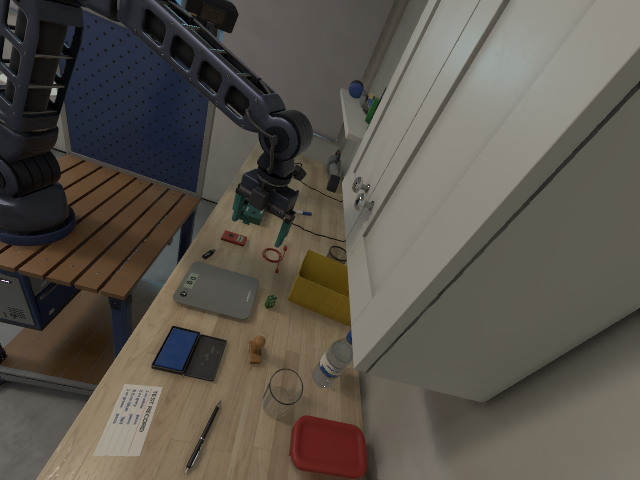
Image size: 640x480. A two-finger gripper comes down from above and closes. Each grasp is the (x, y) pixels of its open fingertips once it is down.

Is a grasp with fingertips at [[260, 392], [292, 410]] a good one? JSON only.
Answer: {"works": true}

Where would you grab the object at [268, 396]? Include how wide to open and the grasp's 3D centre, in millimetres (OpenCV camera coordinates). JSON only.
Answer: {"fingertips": [[258, 393], [292, 414]], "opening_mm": 89, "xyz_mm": [-100, 368, 638]}

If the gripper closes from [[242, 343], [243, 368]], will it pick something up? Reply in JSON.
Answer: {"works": false, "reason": "misses"}

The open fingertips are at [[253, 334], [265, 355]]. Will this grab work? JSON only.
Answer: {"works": true}

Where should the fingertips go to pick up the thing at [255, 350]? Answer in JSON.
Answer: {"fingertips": [[251, 337], [265, 352]]}

